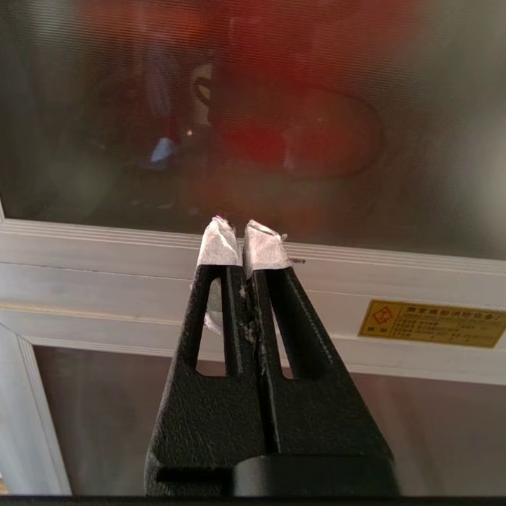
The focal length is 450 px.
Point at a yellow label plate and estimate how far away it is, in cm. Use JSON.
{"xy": [435, 324], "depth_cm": 29.4}
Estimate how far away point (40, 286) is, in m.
0.303
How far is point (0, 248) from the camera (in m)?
0.288
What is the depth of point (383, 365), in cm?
31.7
